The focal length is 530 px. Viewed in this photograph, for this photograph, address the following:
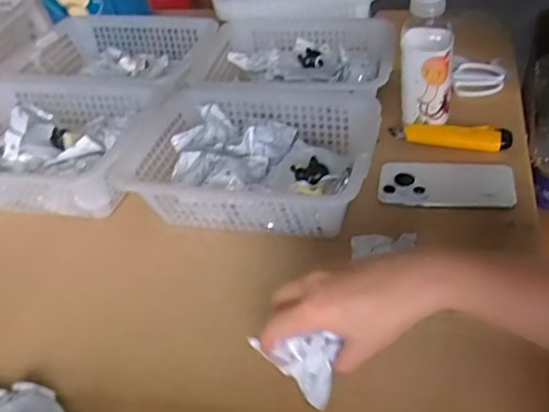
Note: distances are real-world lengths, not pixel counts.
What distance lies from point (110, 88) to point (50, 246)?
239mm

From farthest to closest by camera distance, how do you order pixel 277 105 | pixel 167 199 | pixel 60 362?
pixel 277 105 → pixel 167 199 → pixel 60 362

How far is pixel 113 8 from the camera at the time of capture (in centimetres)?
99.5

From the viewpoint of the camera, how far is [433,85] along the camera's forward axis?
65.4 cm

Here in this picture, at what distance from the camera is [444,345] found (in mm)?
454

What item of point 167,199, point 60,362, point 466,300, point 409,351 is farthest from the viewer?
point 167,199

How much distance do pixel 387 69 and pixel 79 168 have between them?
396 millimetres

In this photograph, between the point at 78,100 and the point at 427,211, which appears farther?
the point at 78,100

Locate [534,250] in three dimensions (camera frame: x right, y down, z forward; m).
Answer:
(0.290, 0.050, 0.557)

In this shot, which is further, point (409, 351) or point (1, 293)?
point (1, 293)

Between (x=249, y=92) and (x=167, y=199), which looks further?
(x=249, y=92)

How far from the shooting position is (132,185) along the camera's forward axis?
0.593 meters

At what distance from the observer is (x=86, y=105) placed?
78.2cm

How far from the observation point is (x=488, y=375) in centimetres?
43.4

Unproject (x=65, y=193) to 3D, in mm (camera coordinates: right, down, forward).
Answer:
(-225, -14, 643)

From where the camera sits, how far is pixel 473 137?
66.6 centimetres

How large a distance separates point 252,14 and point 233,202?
18.48 inches

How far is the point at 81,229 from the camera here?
2.204ft

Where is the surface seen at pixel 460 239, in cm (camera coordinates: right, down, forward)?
(21.7, 3.9, 59.6)

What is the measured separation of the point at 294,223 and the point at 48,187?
0.894 ft

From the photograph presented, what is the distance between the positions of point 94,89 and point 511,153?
0.567 metres

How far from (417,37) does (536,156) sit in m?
0.255

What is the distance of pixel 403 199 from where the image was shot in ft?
2.013
